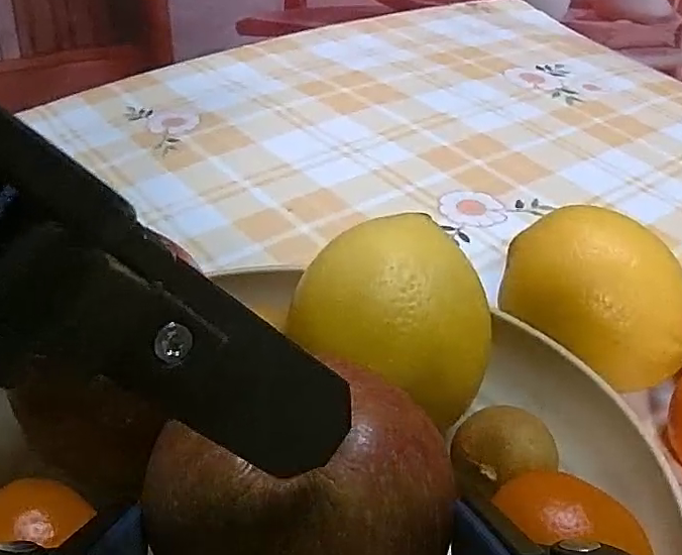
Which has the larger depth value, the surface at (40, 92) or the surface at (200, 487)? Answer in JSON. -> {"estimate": "surface at (40, 92)"}
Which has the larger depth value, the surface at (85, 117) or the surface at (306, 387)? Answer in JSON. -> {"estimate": "surface at (85, 117)"}
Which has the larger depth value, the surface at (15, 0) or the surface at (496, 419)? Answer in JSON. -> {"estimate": "surface at (15, 0)"}
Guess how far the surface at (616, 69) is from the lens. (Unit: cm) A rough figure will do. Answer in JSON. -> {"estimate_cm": 50}
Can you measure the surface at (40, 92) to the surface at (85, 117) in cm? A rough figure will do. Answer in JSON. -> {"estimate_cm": 32}
